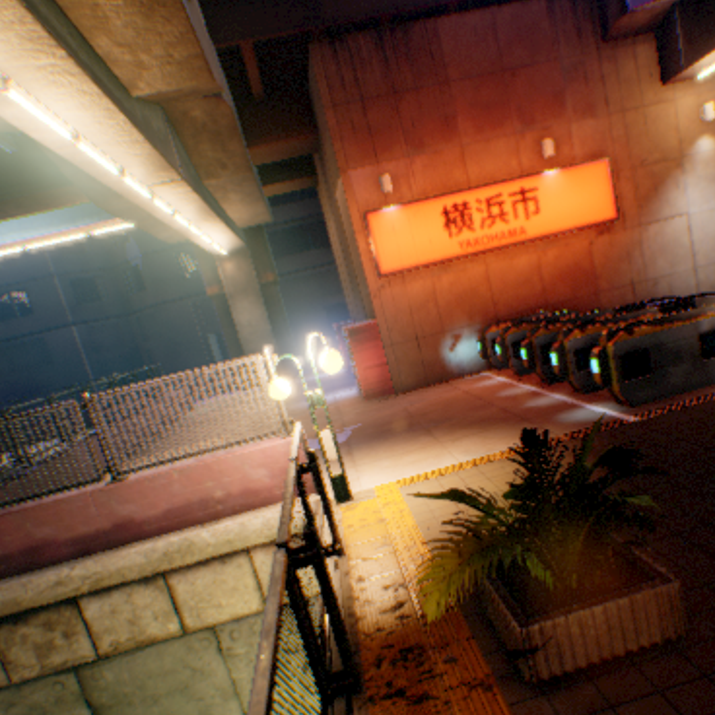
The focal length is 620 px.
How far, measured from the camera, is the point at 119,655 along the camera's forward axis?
8.78 metres

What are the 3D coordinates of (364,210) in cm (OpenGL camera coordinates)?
(29, 365, -1676)

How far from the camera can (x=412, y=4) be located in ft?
54.7

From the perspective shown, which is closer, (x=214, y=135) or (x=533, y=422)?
(x=533, y=422)

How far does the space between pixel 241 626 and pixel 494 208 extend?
12323mm

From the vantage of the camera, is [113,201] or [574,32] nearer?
[574,32]

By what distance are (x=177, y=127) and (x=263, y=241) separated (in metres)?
14.0

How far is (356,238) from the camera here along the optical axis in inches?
661

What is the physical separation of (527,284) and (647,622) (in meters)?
14.4

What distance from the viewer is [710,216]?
17.3 m

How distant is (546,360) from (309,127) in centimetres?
1125

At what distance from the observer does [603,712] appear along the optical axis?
3.12 meters

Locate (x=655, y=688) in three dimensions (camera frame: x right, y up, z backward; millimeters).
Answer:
(1713, -1897, -3184)

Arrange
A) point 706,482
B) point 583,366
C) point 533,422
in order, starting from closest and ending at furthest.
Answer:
point 706,482
point 533,422
point 583,366

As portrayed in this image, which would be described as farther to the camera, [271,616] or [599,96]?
[599,96]

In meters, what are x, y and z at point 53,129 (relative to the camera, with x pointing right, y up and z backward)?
(-4.61, 3.41, -10.76)

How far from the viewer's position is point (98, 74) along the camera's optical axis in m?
9.73

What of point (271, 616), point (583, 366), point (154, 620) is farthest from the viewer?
point (583, 366)

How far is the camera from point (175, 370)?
136 ft

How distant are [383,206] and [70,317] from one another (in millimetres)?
29766

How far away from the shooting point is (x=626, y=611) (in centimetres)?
342

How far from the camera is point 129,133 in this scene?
1166 centimetres

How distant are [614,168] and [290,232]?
2705 cm
